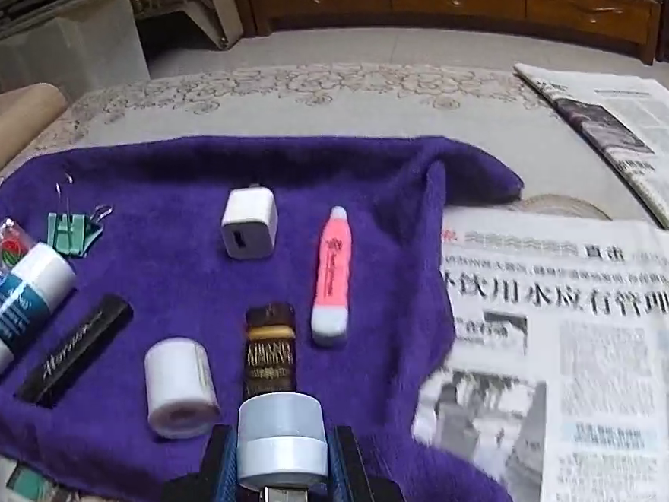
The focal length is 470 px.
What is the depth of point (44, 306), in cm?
24.3
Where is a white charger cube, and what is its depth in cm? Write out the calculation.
Position in the image: (248, 224)
Opposite edges: (249, 187), (249, 259)
Apparent size = 259 - 187 = 72 px
Physical size ~ 4.0 cm
Depth = focal length * physical size / apparent size = 470 * 4.0 / 72 = 26.1 cm
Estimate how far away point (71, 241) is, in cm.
28.9
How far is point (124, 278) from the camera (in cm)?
26.6
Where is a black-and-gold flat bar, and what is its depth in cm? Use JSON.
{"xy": [270, 351], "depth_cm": 20.2}
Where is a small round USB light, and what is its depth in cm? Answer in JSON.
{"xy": [278, 442], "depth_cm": 10.8}
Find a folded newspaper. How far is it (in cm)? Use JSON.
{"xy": [645, 144], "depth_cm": 27.3}
